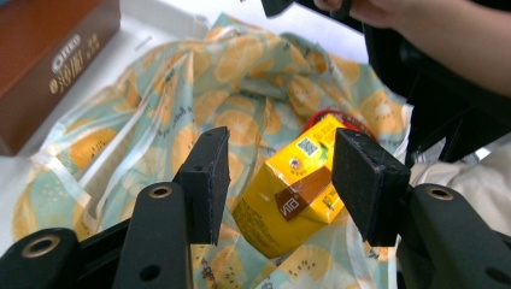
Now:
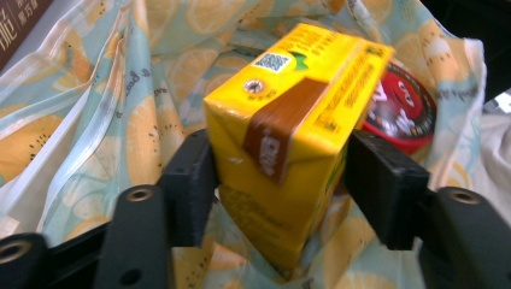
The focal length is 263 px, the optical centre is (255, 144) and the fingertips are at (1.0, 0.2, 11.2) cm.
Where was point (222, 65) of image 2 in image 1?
[230, 103]
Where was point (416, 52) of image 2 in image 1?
[371, 110]
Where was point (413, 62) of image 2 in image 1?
[371, 116]
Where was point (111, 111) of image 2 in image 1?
[156, 130]
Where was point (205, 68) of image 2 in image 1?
[218, 104]
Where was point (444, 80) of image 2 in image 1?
[383, 132]
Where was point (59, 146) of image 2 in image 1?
[116, 150]
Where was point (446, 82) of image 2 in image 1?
[384, 134]
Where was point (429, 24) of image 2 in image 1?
[379, 93]
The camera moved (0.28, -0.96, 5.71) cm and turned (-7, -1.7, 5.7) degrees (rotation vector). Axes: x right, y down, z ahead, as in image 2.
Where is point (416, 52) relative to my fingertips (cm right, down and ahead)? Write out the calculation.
In image 1: (371, 110)
Lens distortion: small
Without the rotation = (371, 110) rotated by (7, 1.7, -5.7) degrees = (378, 64)
Shift in x = 378 - 416 = -38 px
Pixels from centre = 378 - 255 = 123 px
Depth = (focal length · move right - pixels from centre · move ahead) / shift = (263 · 0.28 - 123 · 5.71) / (-38) = (73.64 - 702.33) / (-38) = -628.69 / (-38) = 16.5 cm
Right of the camera ≈ 10.2 cm
Down from the camera ≈ -5.9 cm
Offset = (right, down, depth) - fingertips = (10.2, -5.9, 16.5) - (1.0, 0.2, 11.2) = (9.2, -6.1, 5.3) cm
If I closed now, would that point be between the fingertips? no
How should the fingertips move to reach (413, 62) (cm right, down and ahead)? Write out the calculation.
In image 1: (371, 116)
Lens distortion: small
Without the rotation = (371, 116) rotated by (7, 1.7, -5.7) degrees = (378, 70)
Shift in x = 378 - 413 = -35 px
Pixels from centre = 378 - 255 = 123 px
Depth = (focal length · move right - pixels from centre · move ahead) / shift = (263 · 0.28 - 123 · 5.71) / (-35) = (73.64 - 702.33) / (-35) = -628.69 / (-35) = 18.0 cm
Right of the camera ≈ 11.0 cm
Down from the camera ≈ -5.7 cm
Offset = (right, down, depth) - fingertips = (11.0, -5.7, 18.0) - (1.0, 0.2, 11.2) = (10.0, -5.9, 6.8) cm
If I closed now, would that point be between the fingertips? no
